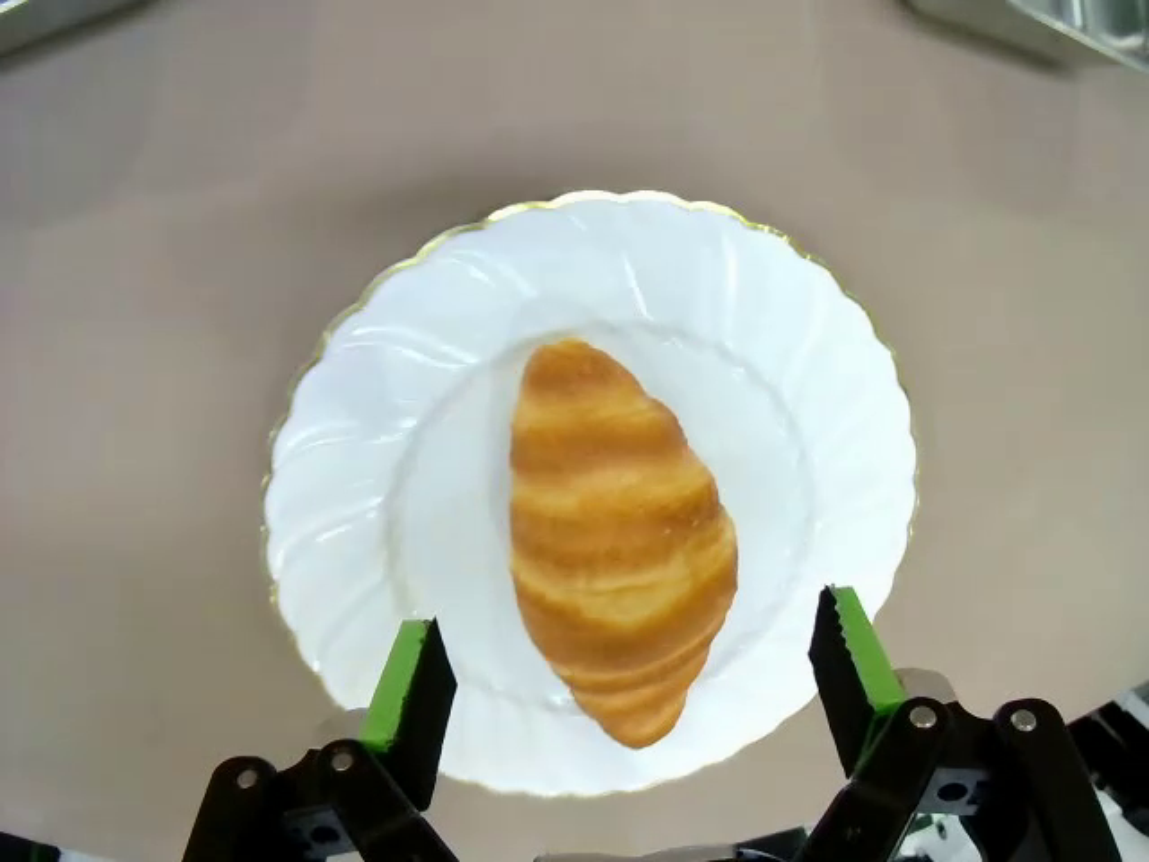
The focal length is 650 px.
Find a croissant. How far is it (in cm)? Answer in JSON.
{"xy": [623, 548], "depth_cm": 17.3}
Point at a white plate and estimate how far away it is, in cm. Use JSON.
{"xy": [736, 331], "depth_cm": 19.3}
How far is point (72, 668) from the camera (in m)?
0.21
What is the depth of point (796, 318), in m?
0.19
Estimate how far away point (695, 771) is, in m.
0.28
